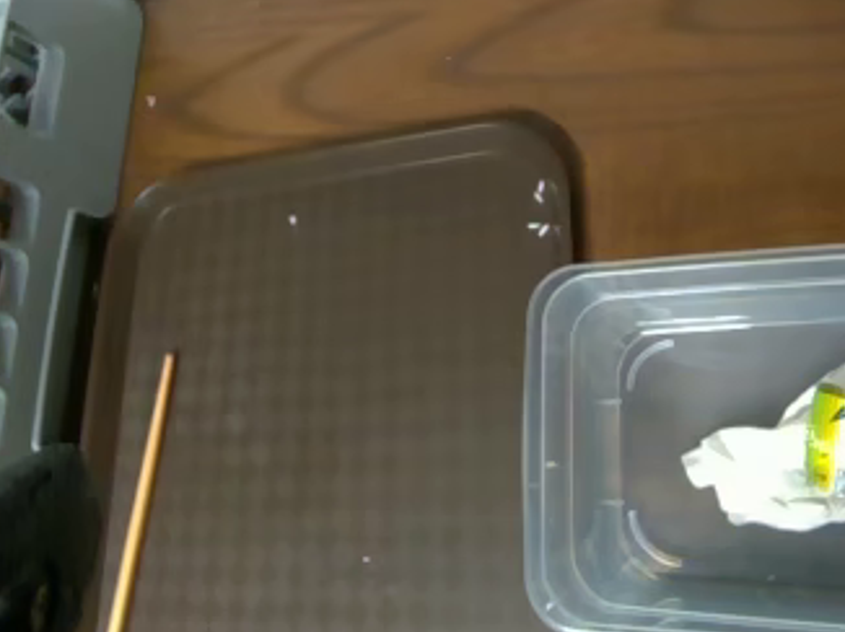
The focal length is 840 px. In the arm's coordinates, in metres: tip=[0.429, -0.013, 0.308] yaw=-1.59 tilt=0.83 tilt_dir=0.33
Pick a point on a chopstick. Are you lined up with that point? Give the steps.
Chopstick: at (164, 387)
Where the gripper would land if it went straight down: (747, 515)
Gap right in the image: about -0.325 m
Gap up in the image: about 0.068 m
Image right, in the arm's axes = (cos(yaw), sin(yaw)) = (cos(-1.59), sin(-1.59)) = (-0.019, -1.000)
Image up, in the arm's axes = (-sin(yaw), cos(yaw)) = (1.000, -0.019)
Move = gap right * image right + gap up * image up = -0.325 * (-0.019, -1.000) + 0.068 * (1.000, -0.019) = (0.074, 0.324) m
Goal = tip + move = (0.429, -0.013) + (0.074, 0.324) = (0.503, 0.311) m
Distance to move = sqrt(0.074^2 + 0.324^2) = 0.332 m
Lined up (within 0.02 m)? 0.332 >= 0.02, so no
